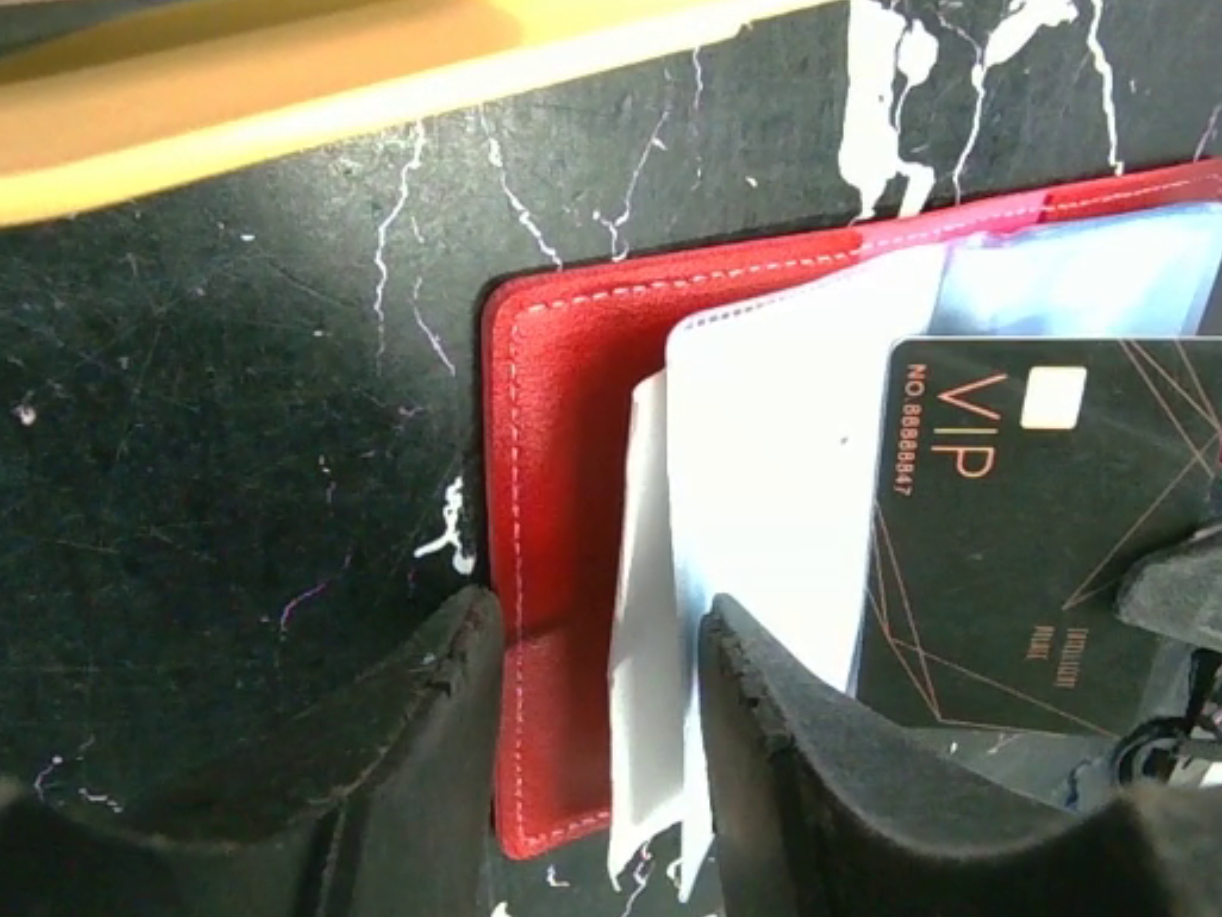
Distance of the card at 1054,437 from the lens?
A) 17 centimetres
B) 8 centimetres
C) 3 centimetres
A
For a 3 centimetres opening, is the card at 1054,437 narrow enough?
A) No
B) Yes
A
